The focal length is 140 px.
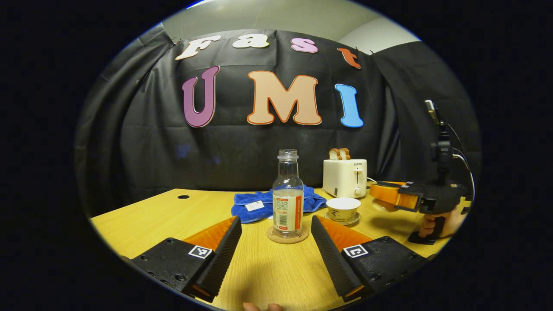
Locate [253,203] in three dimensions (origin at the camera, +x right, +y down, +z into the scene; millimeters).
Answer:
(-67, 157, 401)

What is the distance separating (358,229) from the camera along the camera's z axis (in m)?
0.246

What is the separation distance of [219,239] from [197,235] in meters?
0.022

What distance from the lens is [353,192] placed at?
0.437 metres

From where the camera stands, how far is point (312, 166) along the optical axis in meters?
0.654

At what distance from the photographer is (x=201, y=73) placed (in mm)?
540

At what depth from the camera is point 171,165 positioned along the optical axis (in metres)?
0.566

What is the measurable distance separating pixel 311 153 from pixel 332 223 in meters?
0.546

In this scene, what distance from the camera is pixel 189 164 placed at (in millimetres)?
592

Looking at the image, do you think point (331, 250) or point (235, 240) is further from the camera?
point (235, 240)

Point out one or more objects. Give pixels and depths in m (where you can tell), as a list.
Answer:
- crumpled blue towel (255, 204): 0.394 m
- round cork coaster (288, 237): 0.251 m
- white teacup (343, 209): 0.273 m
- clear uncapped water bottle (288, 194)
- white toaster (345, 176): 0.446 m
- wooden table (142, 220)

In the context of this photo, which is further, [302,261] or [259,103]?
[259,103]

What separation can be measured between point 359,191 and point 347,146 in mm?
322

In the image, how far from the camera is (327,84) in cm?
62.0

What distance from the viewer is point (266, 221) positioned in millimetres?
344

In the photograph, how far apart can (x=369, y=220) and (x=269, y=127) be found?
0.558 metres

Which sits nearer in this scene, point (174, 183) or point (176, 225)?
point (176, 225)

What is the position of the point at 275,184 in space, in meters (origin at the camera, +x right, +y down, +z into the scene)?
(-0.001, 0.057, 0.262)
